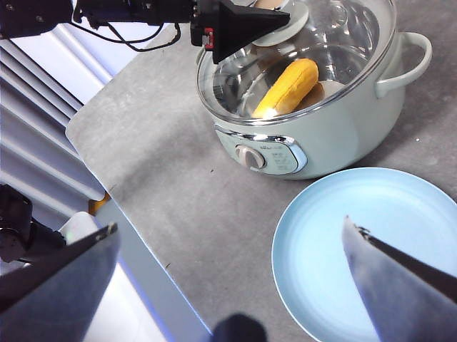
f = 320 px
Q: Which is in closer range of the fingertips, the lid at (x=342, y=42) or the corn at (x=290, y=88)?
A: The corn.
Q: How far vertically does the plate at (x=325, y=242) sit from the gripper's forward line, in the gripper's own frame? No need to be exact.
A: Just 14 centimetres down.
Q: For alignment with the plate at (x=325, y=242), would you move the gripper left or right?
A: Looks like right.
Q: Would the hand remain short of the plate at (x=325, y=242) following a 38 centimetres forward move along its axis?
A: No.
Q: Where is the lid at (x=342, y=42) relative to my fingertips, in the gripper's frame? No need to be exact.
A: Go 15 centimetres right, 8 centimetres up and 37 centimetres forward.
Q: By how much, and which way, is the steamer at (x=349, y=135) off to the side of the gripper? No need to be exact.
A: From here, 13 centimetres right.
